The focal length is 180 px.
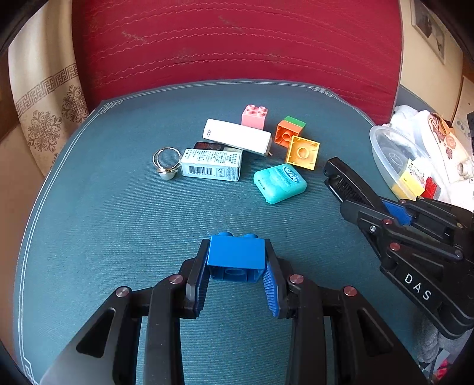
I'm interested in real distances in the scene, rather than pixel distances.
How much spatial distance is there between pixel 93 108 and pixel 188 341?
71.7cm

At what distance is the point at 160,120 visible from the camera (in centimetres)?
29.6

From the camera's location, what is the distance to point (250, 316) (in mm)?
117

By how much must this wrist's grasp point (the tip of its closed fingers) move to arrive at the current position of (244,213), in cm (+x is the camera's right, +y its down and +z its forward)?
(1.1, -2.0, 4.7)

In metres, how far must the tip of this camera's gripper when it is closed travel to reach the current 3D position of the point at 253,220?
0.047

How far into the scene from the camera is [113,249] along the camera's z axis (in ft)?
0.471

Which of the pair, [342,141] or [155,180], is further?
[342,141]

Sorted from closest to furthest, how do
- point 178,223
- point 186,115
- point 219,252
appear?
point 219,252 < point 178,223 < point 186,115

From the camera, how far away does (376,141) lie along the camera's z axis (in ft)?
0.707

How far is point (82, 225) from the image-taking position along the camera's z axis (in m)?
0.155

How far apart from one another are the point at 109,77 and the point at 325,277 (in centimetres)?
73.2

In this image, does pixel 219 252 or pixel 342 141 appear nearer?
pixel 219 252

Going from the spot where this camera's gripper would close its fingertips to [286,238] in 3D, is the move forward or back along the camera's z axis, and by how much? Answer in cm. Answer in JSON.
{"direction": "forward", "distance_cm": 3.1}

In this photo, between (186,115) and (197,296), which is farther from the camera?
(186,115)

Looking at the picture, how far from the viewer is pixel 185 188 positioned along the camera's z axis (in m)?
0.194

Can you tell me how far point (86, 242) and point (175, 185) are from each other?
124 mm

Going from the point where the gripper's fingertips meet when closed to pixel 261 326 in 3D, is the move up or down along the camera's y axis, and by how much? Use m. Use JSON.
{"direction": "down", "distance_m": 0.062}

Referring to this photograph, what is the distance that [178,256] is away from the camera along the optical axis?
0.147 meters

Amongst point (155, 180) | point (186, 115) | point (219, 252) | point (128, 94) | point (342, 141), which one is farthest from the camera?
point (128, 94)

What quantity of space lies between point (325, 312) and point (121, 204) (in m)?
0.208

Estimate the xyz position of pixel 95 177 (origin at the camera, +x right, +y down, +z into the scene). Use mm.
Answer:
(-197, -29, 204)

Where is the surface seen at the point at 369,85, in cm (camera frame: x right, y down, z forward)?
(70.9, -59.0, 61.2)

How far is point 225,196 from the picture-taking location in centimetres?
18.9

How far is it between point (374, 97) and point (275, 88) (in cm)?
74.7

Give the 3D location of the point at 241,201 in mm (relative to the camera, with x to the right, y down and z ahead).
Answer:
(7, 4, 186)

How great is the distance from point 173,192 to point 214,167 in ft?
0.170

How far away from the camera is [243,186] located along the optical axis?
19.8 centimetres
